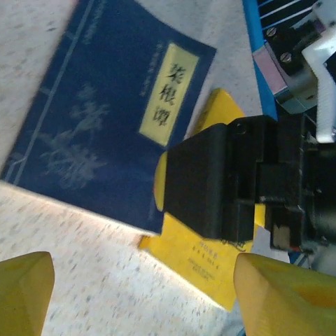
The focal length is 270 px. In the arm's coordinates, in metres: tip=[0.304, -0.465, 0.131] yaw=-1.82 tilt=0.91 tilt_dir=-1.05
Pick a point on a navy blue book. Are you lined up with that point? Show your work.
Navy blue book: at (104, 119)
Spot straight below the gripper: (24, 233)
Offset right in the image ≈ 0.052 m
Offset up in the image ≈ 0.084 m
Image right, in the arm's axes = (cos(yaw), sin(yaw)) = (cos(-1.82), sin(-1.82)) = (-0.247, -0.969)
Image up, in the arm's axes = (-sin(yaw), cos(yaw)) = (0.969, -0.247)
Move = offset right × image right + offset up × image up = 0.052 × (-0.247, -0.969) + 0.084 × (0.969, -0.247) = (0.069, -0.071) m
New position = tip + move = (0.304, -0.465) + (0.069, -0.071) = (0.373, -0.536) m
Length of the move = √(0.069² + (-0.071)²) = 0.099 m
Lined up (within 0.02 m)? 0.099 ≥ 0.02, so no
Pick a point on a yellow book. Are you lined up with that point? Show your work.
Yellow book: at (196, 263)
Spot straight below the gripper: (24, 233)
Offset right in the image ≈ 0.160 m
Offset up in the image ≈ -0.039 m
Image right, in the arm's axes = (cos(yaw), sin(yaw)) = (cos(-1.82), sin(-1.82)) = (-0.247, -0.969)
Image up, in the arm's axes = (-sin(yaw), cos(yaw)) = (0.969, -0.247)
Move = offset right × image right + offset up × image up = 0.160 × (-0.247, -0.969) + (-0.039) × (0.969, -0.247) = (-0.077, -0.145) m
New position = tip + move = (0.304, -0.465) + (-0.077, -0.145) = (0.227, -0.610) m
Length of the move = √((-0.077)² + (-0.145)²) = 0.164 m
Lined up (within 0.02 m)? 0.164 ≥ 0.02, so no
